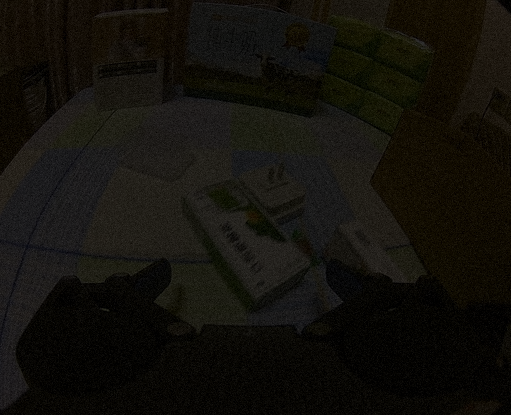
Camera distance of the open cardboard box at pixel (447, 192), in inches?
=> 7.4 inches
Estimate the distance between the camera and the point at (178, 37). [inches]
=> 37.9 inches
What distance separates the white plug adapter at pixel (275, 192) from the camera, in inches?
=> 8.9 inches
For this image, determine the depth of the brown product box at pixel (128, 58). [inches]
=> 11.9 inches
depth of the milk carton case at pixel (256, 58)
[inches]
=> 14.8 inches
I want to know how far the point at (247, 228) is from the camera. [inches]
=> 7.3 inches
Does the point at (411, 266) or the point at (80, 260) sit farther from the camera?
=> The point at (411, 266)
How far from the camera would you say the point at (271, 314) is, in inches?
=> 6.6 inches
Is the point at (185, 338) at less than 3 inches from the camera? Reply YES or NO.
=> YES
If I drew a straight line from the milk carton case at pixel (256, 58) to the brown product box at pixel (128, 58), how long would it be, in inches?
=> 8.8 inches
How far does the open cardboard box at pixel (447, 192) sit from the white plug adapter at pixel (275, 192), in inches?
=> 7.5 inches
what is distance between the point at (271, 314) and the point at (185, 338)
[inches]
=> 4.9 inches
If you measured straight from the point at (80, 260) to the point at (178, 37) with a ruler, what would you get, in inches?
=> 47.9 inches
